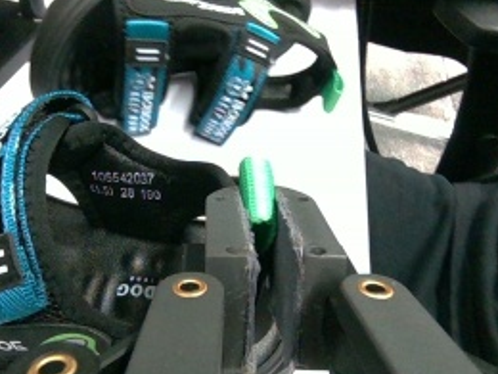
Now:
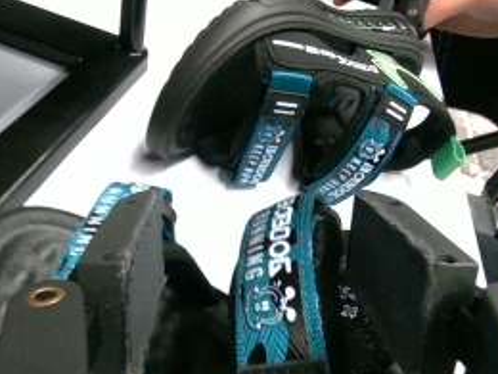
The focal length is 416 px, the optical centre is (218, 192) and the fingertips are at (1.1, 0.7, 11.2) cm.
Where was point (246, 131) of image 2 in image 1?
[119, 80]
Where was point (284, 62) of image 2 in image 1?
[142, 11]
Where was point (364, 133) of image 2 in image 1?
[229, 71]
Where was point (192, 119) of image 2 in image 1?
[73, 74]
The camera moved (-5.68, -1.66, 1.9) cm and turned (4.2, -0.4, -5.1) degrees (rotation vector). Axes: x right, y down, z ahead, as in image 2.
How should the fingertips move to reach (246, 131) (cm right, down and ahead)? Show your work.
Match in image 1: (119, 80)
Lens distortion: small
Corrected for the turn = (119, 80) rotated by (-4.2, 0.4, 5.1) degrees = (133, 104)
Disparity in x = 133 - 246 = -113 px
Pixels from centre = 133 - 218 = -85 px
Depth = (focal length · move right - pixels from centre · move ahead) / disparity = (416 · (-5.68) - (-85) · 1.9) / (-113) = (-2362.88 - (-161.5)) / (-113) = -2201.38 / (-113) = 19.5 cm
Right of the camera = (x - centre x) · depth / focal length = (246 - 218) · 19.5 / 416 = 1.3 cm
Down from the camera = (y - centre y) · depth / focal length = (131 - 192) · 19.5 / 416 = -2.9 cm
Offset = (right, down, depth) - fingertips = (1.3, -2.9, 19.5) - (1.1, 0.7, 11.2) = (0.2, -3.6, 8.3) cm
Between the fingers? no
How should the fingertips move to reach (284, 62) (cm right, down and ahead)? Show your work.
Match in image 1: (142, 11)
Lens distortion: small
Corrected for the turn = (142, 11) rotated by (-4.2, 0.4, 5.1) degrees = (162, 41)
Disparity in x = 162 - 284 = -122 px
Pixels from centre = 162 - 218 = -56 px
Depth = (focal length · move right - pixels from centre · move ahead) / disparity = (416 · (-5.68) - (-56) · 1.9) / (-122) = (-2362.88 - (-106.4)) / (-122) = -2256.48 / (-122) = 18.5 cm
Right of the camera = (x - centre x) · depth / focal length = (284 - 218) · 18.5 / 416 = 2.9 cm
Down from the camera = (y - centre y) · depth / focal length = (62 - 192) · 18.5 / 416 = -5.8 cm
Offset = (right, down, depth) - fingertips = (2.9, -5.8, 18.5) - (1.1, 0.7, 11.2) = (1.8, -6.5, 7.3) cm
Between the fingers? no
